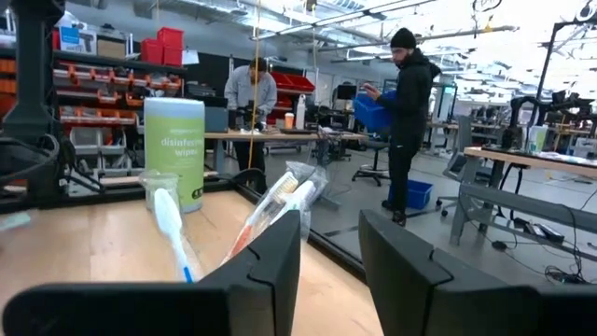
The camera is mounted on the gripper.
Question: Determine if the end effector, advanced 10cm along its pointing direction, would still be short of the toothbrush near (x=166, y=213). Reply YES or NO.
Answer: NO

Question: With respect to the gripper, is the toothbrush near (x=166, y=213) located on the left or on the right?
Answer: Left

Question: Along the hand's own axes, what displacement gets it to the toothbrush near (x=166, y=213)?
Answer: Left by 9.6cm; down by 3.8cm; forward by 7.5cm

